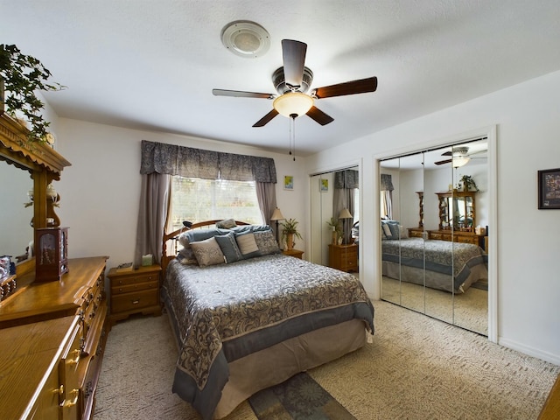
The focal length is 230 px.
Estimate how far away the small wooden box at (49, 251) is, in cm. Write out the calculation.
Opposite edges: (51, 227), (51, 281)
True size ~ 38.2 cm
Apparent size = 281 - 227 = 54 px
Depth = focal length * true size / apparent size = 230 * 38.2 / 54 = 162.7 cm
